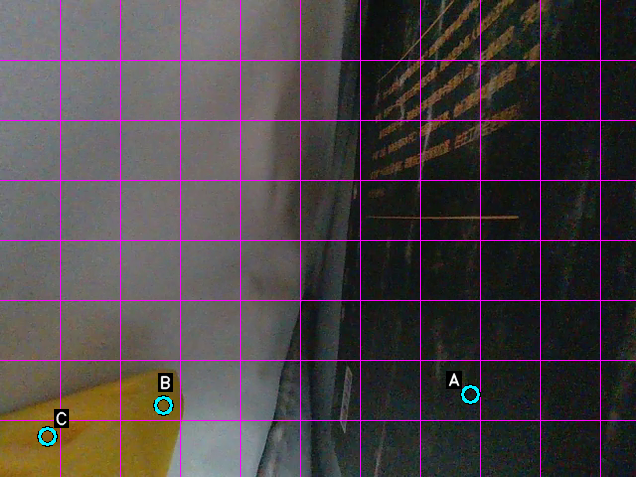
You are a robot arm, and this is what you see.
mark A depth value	0.07 m
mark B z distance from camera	0.08 m
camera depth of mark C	0.07 m
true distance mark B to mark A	0.06 m
